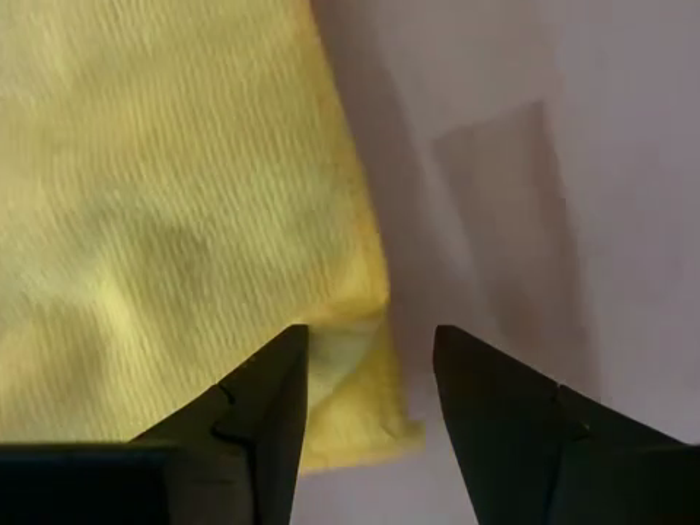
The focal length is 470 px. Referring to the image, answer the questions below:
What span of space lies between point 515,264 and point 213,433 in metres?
0.09

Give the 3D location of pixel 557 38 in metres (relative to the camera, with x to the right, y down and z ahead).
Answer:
(0.054, -0.059, 0.125)

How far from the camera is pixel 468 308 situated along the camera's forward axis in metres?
0.13

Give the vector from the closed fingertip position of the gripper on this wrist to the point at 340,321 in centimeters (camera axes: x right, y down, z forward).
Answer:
(-0.9, -0.6, 0.4)

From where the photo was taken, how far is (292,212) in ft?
0.37

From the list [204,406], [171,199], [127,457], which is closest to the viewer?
[127,457]

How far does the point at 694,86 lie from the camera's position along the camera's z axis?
128 mm

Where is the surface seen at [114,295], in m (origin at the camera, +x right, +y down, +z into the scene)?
(-0.058, 0.008, 0.114)

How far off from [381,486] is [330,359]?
4.3 centimetres

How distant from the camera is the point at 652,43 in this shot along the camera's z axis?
12.6cm

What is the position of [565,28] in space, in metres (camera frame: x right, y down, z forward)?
(0.056, -0.061, 0.125)

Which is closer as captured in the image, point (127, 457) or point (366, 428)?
point (127, 457)

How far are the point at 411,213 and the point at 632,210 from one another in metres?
0.06

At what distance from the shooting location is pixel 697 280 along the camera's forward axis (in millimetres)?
130

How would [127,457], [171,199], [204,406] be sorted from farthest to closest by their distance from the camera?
[171,199], [204,406], [127,457]

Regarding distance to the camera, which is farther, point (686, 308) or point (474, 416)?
point (686, 308)

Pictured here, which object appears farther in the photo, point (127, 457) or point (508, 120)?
point (508, 120)

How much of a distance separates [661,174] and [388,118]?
0.246ft

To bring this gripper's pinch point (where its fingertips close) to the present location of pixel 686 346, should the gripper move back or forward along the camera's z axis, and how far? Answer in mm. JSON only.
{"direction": "forward", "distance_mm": 21}

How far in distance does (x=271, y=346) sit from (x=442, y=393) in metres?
0.04

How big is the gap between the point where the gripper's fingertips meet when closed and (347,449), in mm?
27

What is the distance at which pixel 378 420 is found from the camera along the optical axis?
0.11 m

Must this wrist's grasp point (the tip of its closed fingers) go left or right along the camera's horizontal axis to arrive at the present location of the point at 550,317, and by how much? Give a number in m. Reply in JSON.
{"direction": "right", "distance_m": 0.047}

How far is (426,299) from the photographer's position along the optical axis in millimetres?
126

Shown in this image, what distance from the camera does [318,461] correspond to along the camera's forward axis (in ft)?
0.37

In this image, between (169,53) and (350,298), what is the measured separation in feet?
0.24

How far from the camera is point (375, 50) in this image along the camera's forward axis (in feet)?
0.40
